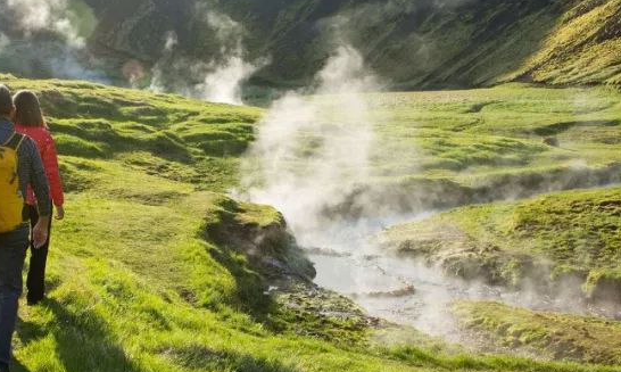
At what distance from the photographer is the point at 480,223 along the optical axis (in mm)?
36289

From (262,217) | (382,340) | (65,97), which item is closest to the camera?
(382,340)

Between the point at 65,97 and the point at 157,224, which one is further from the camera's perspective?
the point at 65,97

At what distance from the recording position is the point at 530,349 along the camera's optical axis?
21.0 metres

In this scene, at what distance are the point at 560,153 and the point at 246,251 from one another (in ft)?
135

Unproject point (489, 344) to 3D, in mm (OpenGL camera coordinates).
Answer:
(5728, -5128, -21487)

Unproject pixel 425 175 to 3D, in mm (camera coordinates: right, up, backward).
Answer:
(8301, 797, -47468)

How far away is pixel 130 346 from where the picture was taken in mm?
10034

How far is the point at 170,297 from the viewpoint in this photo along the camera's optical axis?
16153mm

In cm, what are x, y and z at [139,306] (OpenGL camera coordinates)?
(-360, -252, -1287)

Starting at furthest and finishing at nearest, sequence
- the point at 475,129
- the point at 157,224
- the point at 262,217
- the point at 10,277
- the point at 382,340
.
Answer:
the point at 475,129
the point at 262,217
the point at 157,224
the point at 382,340
the point at 10,277

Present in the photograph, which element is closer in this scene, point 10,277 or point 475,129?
point 10,277

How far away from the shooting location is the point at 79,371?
8617 millimetres

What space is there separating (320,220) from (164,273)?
20097 millimetres

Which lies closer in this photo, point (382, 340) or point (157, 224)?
point (382, 340)

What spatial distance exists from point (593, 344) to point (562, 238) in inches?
482

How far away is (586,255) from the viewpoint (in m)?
30.8

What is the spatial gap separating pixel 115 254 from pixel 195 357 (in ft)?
32.9

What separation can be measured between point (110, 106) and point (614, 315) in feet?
151

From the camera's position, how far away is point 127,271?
53.4 ft

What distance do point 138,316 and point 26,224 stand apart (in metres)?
4.11

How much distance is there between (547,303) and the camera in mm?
27097

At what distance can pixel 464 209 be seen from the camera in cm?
3963
